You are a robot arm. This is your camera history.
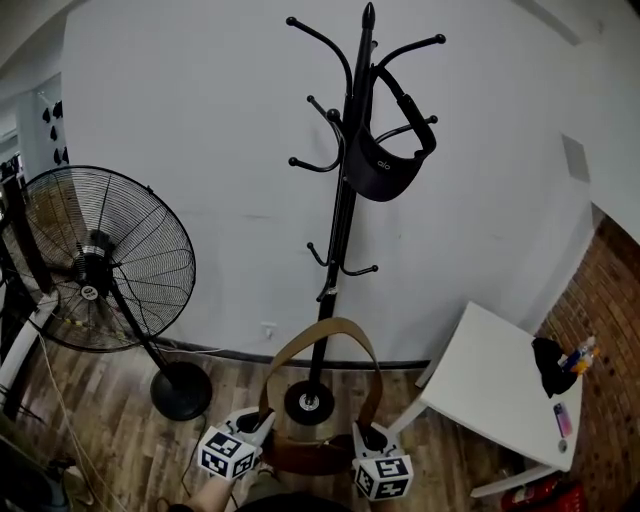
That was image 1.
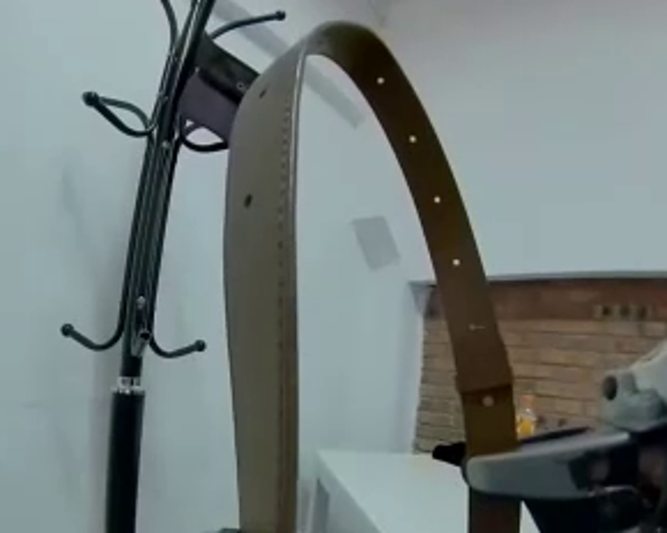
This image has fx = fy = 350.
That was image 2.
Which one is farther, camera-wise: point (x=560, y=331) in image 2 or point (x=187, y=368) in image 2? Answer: Point (x=560, y=331) in image 2.
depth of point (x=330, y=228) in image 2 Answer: 1.38 m.
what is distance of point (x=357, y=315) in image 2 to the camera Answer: 1.45 m.
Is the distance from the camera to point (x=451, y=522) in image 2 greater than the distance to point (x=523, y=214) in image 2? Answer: No.
